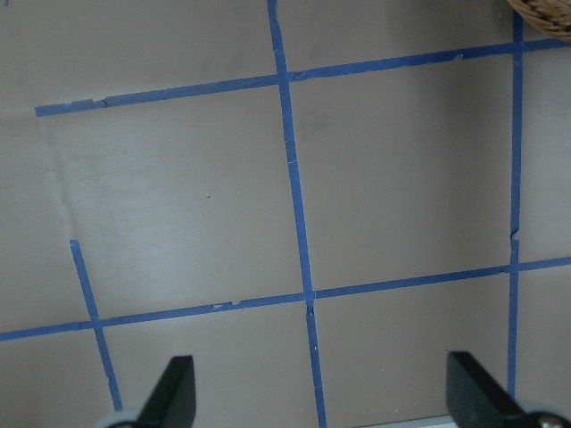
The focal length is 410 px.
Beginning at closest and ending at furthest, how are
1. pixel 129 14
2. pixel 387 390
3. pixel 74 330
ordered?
pixel 129 14 → pixel 74 330 → pixel 387 390

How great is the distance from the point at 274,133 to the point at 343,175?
3.35 inches

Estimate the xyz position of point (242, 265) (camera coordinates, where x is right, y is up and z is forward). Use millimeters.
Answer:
(-50, -57, 461)

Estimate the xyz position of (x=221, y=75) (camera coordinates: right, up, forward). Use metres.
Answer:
(-0.064, 0.136, 0.407)

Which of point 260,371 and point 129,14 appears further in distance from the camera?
point 260,371

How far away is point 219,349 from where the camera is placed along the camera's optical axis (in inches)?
19.21

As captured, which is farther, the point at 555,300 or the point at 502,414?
the point at 555,300

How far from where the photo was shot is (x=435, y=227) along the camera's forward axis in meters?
0.46

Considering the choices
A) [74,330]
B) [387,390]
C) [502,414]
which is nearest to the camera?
[502,414]

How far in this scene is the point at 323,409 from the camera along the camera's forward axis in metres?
0.52

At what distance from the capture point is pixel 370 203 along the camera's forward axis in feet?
1.46

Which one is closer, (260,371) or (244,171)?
(244,171)

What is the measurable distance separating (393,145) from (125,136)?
0.897 feet

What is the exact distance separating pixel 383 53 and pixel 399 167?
0.375ft

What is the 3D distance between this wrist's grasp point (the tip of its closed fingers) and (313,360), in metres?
0.36

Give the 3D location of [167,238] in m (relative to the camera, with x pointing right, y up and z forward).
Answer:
(-0.130, -0.027, 0.450)

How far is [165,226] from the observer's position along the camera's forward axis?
17.57 inches

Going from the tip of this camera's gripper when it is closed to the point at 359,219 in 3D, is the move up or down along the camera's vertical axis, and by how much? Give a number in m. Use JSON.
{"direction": "up", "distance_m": 0.051}

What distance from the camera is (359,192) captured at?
17.42 inches

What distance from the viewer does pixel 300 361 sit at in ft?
1.63

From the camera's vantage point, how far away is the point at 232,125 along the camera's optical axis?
0.42 metres

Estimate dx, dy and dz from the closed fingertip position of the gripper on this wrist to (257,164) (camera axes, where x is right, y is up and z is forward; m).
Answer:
(-0.043, 0.109, 0.271)

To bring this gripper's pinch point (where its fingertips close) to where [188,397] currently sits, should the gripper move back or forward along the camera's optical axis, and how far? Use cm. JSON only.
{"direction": "back", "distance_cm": 2.2}

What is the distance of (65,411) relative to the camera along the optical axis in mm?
505

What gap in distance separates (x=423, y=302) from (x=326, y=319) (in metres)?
0.11

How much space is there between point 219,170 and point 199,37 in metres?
0.13

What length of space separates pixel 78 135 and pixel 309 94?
235 mm
